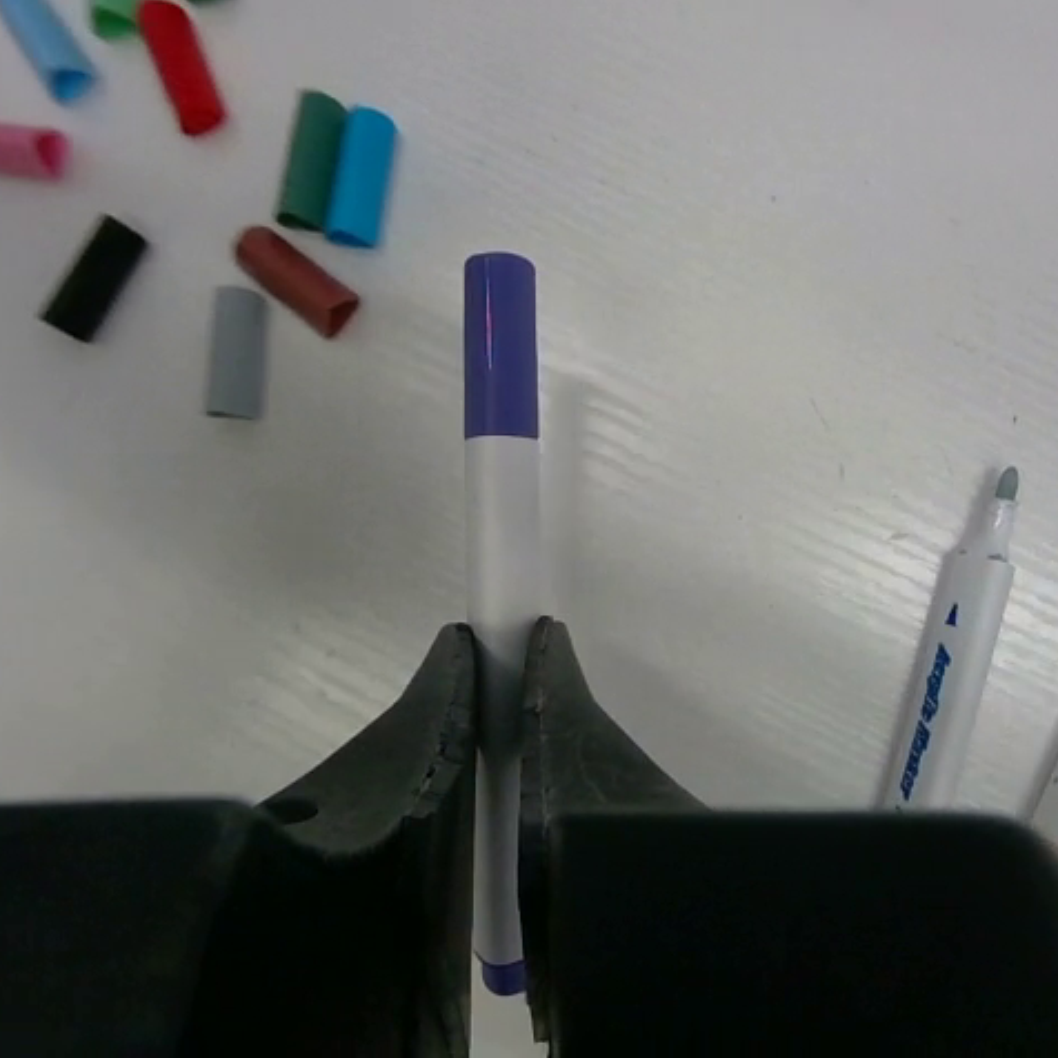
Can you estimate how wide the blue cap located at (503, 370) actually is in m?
0.01

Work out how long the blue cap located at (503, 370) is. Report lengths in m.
0.03

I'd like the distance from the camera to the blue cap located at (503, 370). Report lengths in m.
0.14

